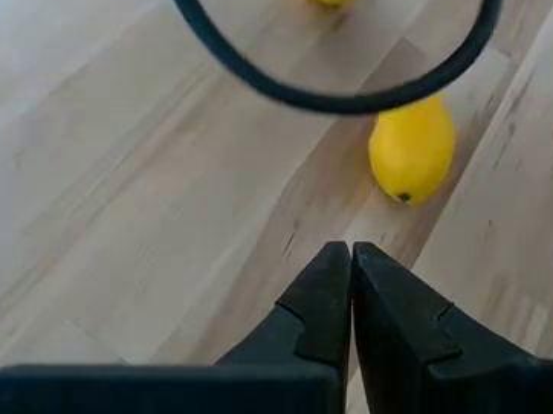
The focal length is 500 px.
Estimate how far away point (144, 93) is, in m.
0.28
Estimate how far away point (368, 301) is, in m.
0.08
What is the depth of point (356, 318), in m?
0.09
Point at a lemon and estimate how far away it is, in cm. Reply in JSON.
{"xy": [413, 138], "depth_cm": 26.8}
